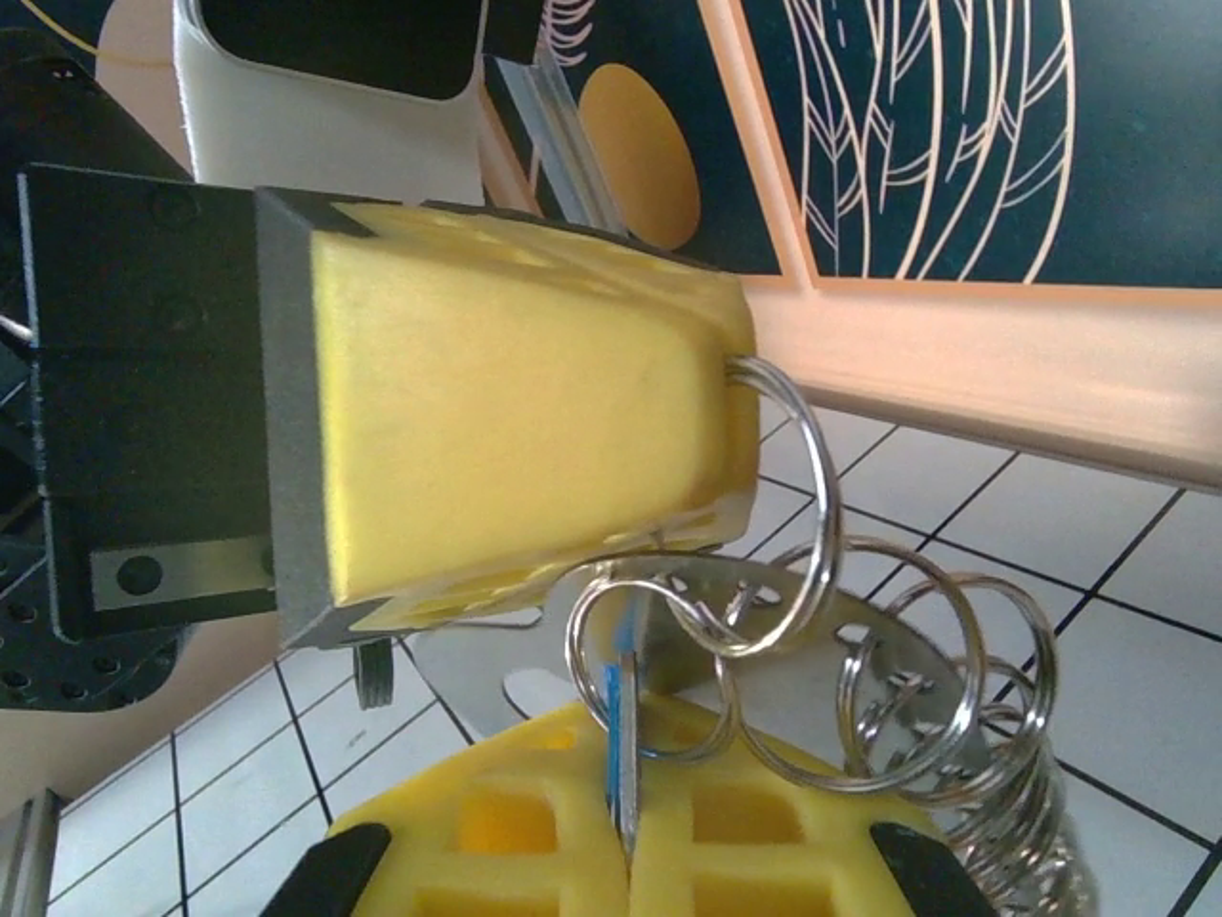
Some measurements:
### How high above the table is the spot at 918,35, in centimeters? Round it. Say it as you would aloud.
twenty-seven centimetres

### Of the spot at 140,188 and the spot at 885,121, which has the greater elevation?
the spot at 140,188

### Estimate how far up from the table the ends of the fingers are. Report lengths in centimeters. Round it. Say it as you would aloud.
twenty-seven centimetres

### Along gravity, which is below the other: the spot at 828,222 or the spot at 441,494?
the spot at 828,222

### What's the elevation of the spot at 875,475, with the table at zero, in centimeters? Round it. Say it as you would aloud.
zero centimetres

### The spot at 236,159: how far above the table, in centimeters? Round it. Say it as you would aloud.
thirty-five centimetres

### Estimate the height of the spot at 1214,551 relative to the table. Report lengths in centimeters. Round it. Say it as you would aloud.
zero centimetres

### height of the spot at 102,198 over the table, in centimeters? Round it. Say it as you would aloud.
thirty-five centimetres

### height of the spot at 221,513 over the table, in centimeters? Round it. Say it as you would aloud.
thirty-one centimetres

